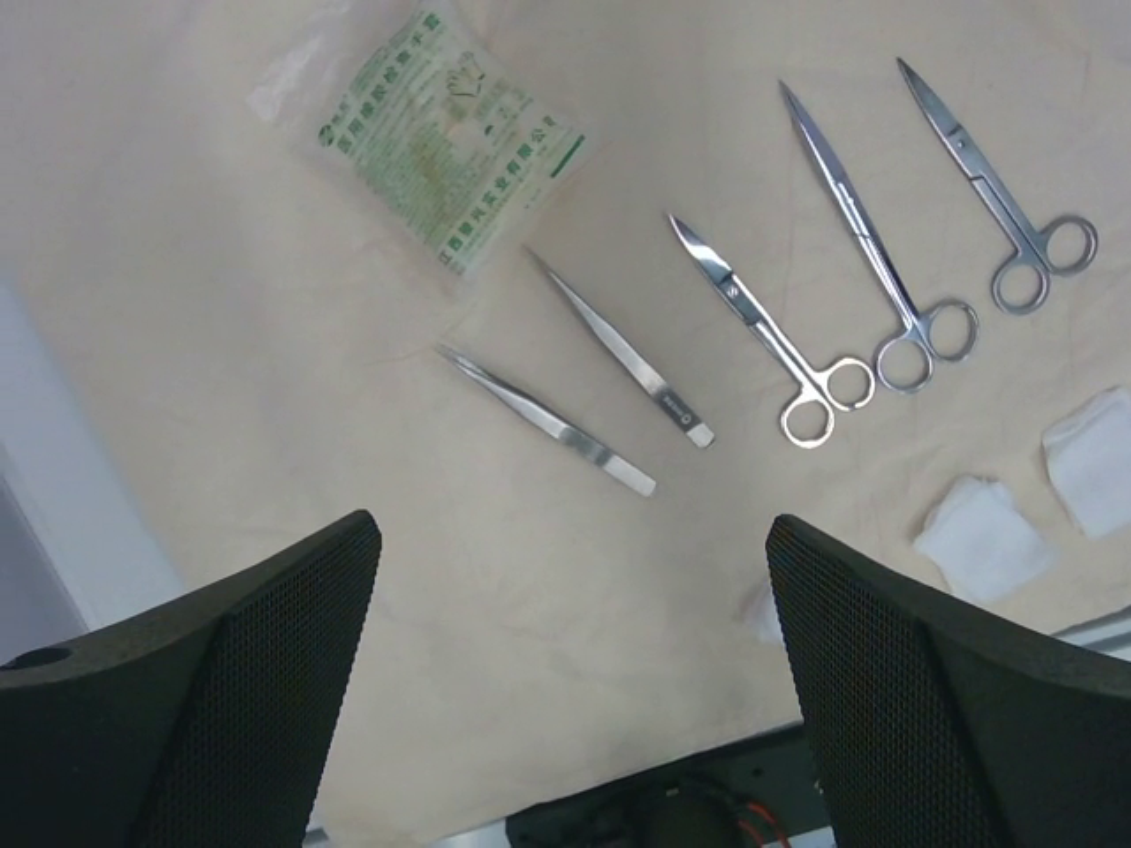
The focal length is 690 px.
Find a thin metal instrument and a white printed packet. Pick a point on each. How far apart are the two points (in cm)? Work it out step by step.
Thin metal instrument: at (516, 398), depth ≈ 32.8 cm
White printed packet: at (417, 113), depth ≈ 27.0 cm
Offset across the image ≈ 11.5 cm
Depth offset = 32.8 − 27.0 = 5.8 cm
Straight-line distance = √(offset across the image² + depth offset²) = √(11.5² + 5.8²) = 12.9 cm
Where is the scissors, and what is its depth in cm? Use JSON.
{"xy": [1031, 242], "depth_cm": 32.6}
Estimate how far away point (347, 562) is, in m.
0.13
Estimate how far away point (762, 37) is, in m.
0.29
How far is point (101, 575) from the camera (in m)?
0.34
